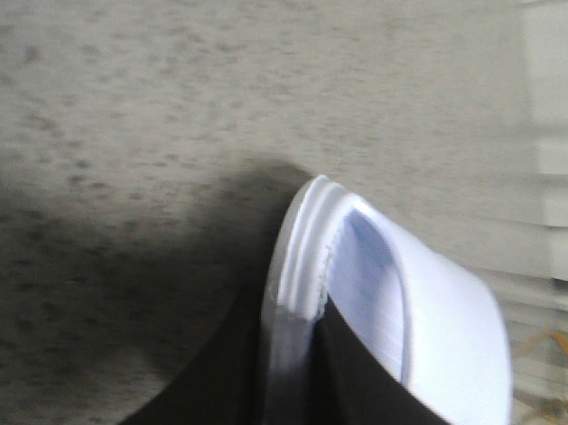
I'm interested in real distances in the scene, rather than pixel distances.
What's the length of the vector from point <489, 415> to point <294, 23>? About 14.6 centimeters.
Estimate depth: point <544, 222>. About 64.5 centimeters.
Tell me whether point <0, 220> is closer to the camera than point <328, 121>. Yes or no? Yes.
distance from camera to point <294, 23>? About 16.1 centimeters.
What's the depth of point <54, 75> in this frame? About 9.9 centimeters.
